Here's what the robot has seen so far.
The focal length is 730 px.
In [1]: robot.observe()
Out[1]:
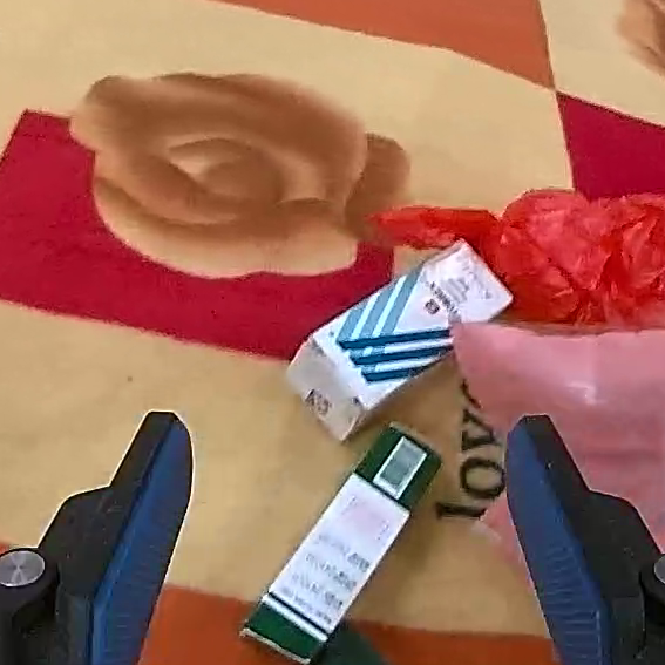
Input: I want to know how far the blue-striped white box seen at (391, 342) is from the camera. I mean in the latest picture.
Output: Close to 21.6 centimeters.
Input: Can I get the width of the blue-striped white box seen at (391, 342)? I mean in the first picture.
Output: Something like 2.8 centimeters.
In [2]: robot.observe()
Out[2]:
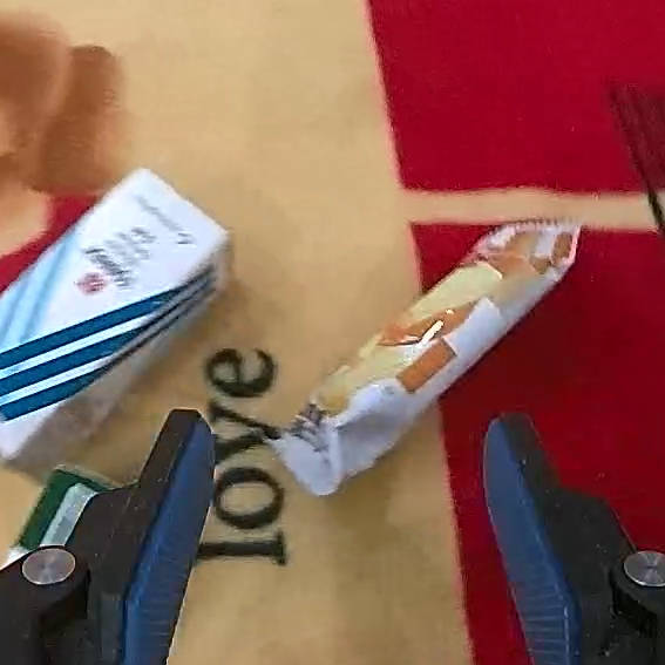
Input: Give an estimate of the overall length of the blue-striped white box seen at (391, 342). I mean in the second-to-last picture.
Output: Roughly 7.6 centimeters at its longest.
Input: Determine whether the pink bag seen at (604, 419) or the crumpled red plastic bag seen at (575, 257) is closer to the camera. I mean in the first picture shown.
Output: The nearer one is the pink bag.
